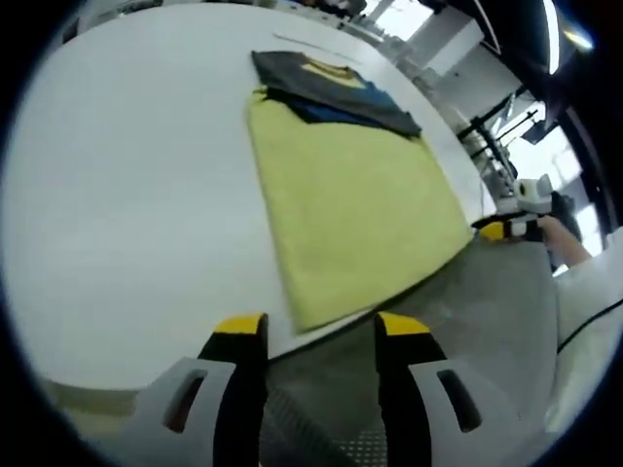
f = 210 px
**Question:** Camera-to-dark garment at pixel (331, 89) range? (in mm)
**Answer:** 277 millimeters

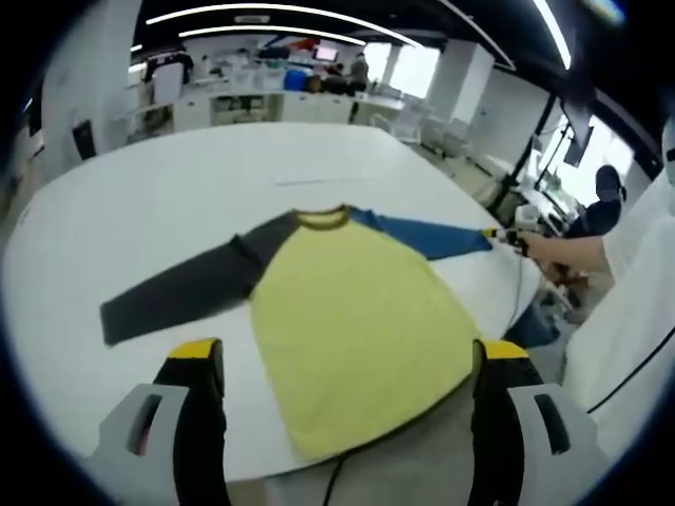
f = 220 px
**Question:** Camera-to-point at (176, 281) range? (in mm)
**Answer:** 290 millimeters

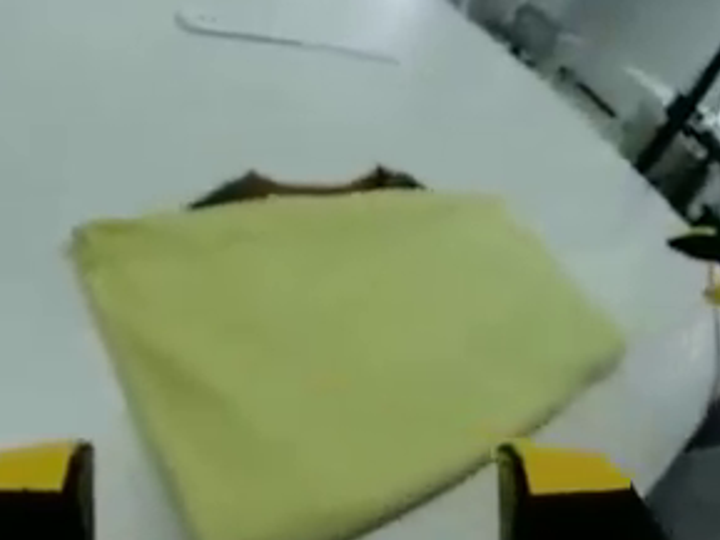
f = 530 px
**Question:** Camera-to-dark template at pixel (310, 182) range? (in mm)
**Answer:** 390 millimeters

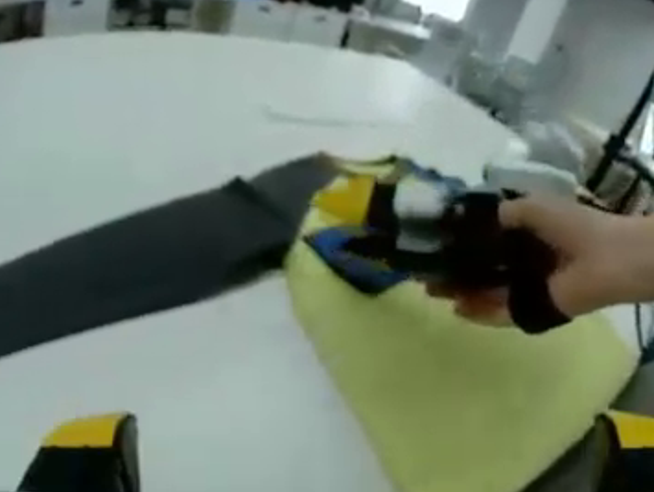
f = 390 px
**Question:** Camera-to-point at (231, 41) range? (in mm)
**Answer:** 946 millimeters

